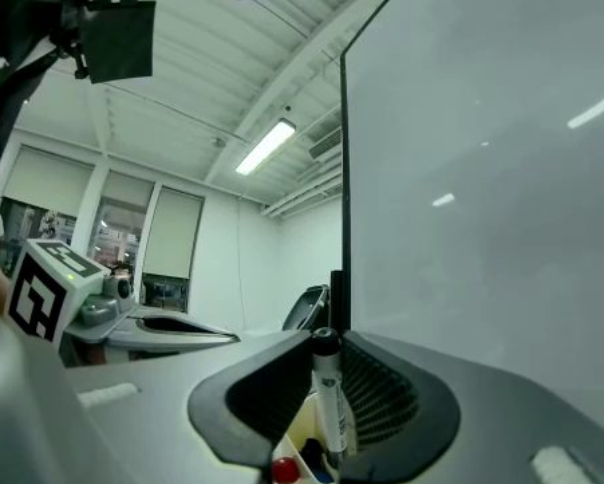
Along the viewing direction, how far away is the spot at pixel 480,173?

12.8 centimetres

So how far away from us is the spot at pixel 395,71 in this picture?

22.7 centimetres

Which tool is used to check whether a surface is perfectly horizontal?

A spirit level

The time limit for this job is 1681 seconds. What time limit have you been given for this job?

1681 seconds

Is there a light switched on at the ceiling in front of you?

Yes, a long ceiling light is switched on.

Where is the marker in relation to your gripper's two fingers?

Between the two fingers

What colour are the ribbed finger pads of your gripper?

The ribbed finger pads are black.

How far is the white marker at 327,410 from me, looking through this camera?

11.6 centimetres

